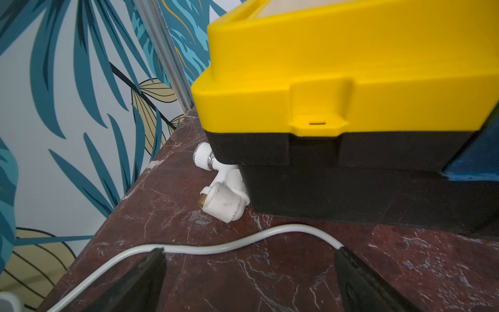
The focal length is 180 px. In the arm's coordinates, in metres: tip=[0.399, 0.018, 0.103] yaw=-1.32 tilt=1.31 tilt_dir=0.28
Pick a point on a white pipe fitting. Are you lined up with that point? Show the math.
White pipe fitting: at (224, 200)
Where the gripper would land if lowered straight down: (262, 297)
Error right in the image ≈ -0.032 m
Error up in the image ≈ 0.071 m
Image right, in the arm's axes = (cos(yaw), sin(yaw)) = (cos(-1.32), sin(-1.32)) = (0.248, -0.969)
Image up, in the arm's axes = (-sin(yaw), cos(yaw)) = (0.969, 0.248)
Move = error right * image right + error up * image up = -0.032 * (0.248, -0.969) + 0.071 * (0.969, 0.248) = (0.061, 0.049) m
Goal = tip + move = (0.399, 0.018) + (0.061, 0.049) = (0.460, 0.067) m
Length of the move = sqrt(0.061^2 + 0.049^2) = 0.078 m
Lined up (within 0.02 m)? 0.078 >= 0.02, so no
